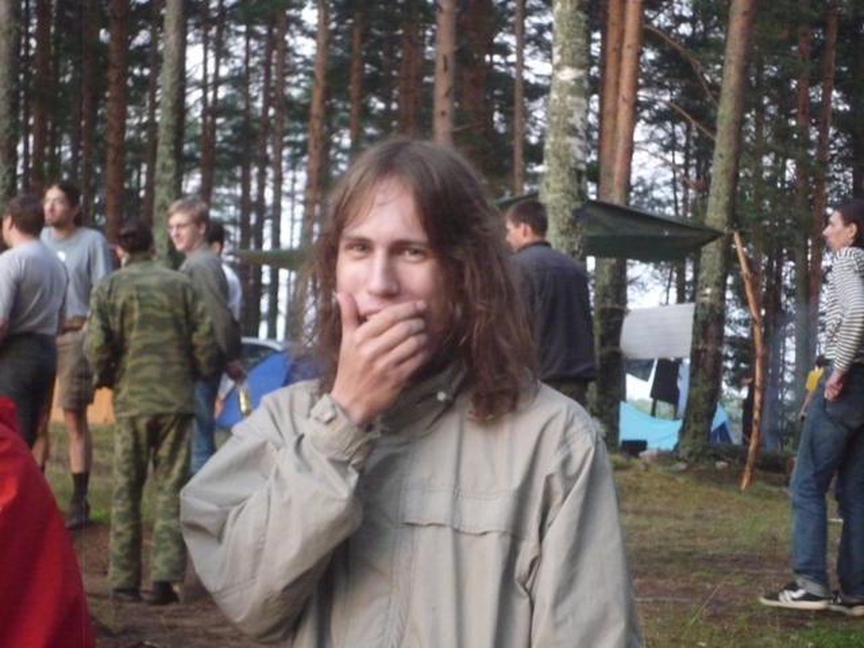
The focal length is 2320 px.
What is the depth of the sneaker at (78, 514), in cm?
1230.0
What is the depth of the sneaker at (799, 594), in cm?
1010.0
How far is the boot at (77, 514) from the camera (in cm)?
1230.0
